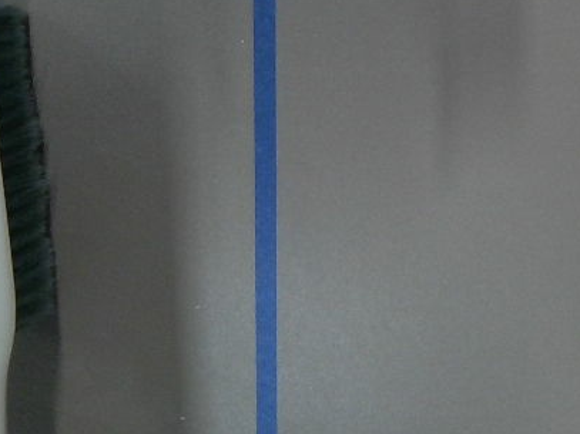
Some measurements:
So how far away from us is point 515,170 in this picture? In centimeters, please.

29.7 cm

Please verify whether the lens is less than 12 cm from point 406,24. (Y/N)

N

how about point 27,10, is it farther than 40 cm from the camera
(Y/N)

N

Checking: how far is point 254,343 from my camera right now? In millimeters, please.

316 mm

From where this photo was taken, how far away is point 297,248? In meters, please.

0.307 m

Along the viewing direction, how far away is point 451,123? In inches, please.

11.6 in

